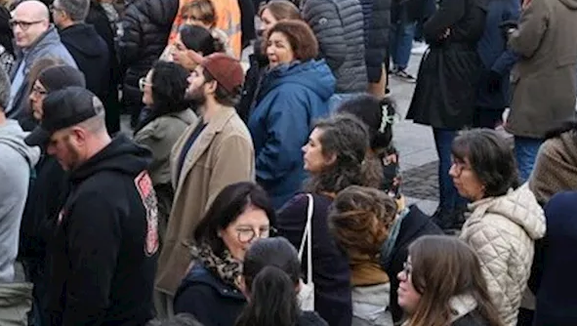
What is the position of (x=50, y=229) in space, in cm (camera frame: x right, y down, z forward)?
(-95, 27, 631)

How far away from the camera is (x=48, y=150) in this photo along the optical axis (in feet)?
20.1

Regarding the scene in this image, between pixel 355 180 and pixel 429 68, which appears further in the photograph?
pixel 429 68

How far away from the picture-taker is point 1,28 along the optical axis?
9.40 meters

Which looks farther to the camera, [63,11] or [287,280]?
[63,11]

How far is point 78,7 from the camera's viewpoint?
30.4ft

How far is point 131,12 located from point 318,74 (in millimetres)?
2614

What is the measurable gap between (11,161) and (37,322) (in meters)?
1.53

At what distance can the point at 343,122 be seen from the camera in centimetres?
651

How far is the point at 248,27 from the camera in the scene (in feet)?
42.0

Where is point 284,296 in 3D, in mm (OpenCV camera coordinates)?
(-13, 414, 4980)

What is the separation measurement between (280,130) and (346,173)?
1376mm

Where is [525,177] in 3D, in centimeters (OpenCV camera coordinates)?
(142, 8, 965)

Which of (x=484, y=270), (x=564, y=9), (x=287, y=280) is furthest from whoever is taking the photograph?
(x=564, y=9)

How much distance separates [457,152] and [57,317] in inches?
65.2

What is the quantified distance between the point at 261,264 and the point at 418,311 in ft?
1.78

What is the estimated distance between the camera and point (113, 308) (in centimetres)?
599

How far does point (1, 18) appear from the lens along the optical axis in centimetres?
940

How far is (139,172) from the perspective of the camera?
6038 millimetres

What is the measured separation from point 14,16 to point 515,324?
369 centimetres

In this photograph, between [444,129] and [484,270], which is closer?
[484,270]

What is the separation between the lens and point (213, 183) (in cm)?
695

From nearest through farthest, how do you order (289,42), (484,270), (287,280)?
(287,280)
(484,270)
(289,42)
